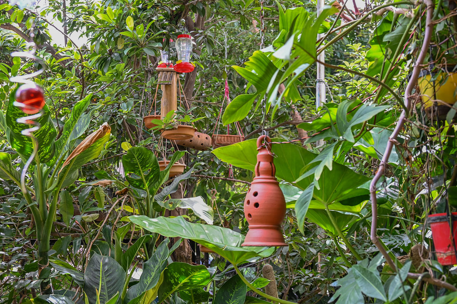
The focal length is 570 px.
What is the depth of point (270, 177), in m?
1.43
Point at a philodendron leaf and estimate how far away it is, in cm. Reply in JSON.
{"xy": [203, 236], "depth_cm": 178.6}
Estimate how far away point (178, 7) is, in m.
2.93
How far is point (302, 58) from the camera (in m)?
1.25
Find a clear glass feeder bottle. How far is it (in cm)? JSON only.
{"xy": [183, 54], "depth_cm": 272.1}
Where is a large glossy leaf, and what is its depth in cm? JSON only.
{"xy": [294, 169], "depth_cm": 162.4}
